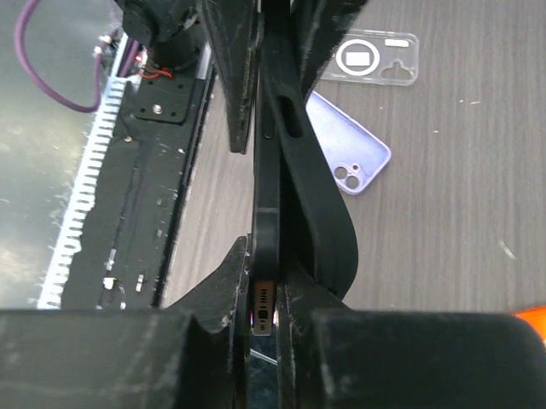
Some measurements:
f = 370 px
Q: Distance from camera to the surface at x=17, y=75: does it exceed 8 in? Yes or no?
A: yes
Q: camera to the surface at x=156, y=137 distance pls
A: about 18.2 in
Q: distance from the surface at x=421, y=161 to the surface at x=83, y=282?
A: about 16.6 in
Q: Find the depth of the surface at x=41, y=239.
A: about 17.0 in
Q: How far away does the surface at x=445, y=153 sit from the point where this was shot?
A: about 17.6 in
